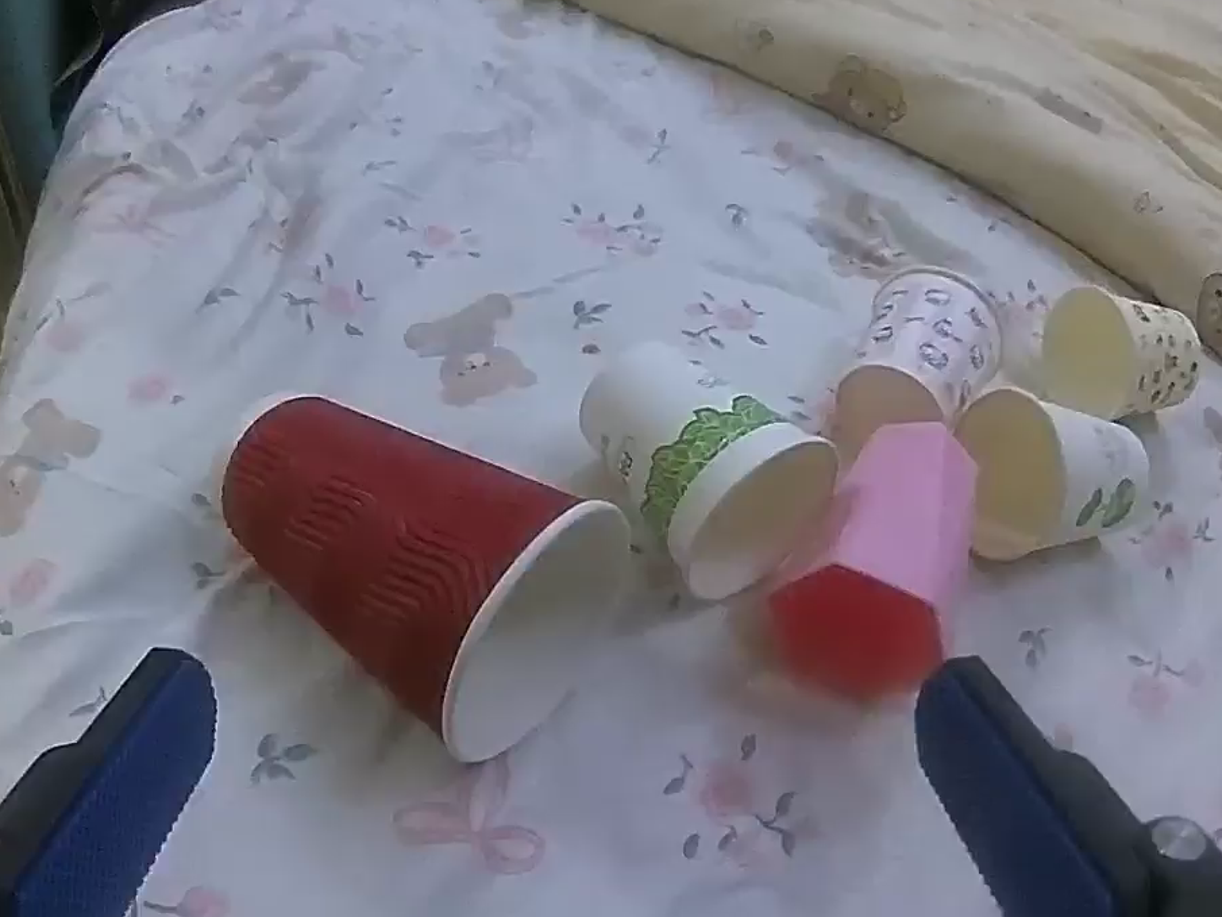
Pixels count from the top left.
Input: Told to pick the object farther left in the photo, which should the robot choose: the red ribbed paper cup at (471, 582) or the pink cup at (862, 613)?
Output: the red ribbed paper cup
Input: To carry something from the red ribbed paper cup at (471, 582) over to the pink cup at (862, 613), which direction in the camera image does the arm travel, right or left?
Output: right
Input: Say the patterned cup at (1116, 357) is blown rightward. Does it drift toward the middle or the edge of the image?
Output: the edge
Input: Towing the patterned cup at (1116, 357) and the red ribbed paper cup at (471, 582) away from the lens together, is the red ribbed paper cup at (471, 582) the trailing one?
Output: yes
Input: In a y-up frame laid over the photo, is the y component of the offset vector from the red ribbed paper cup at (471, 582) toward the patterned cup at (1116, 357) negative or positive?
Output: positive
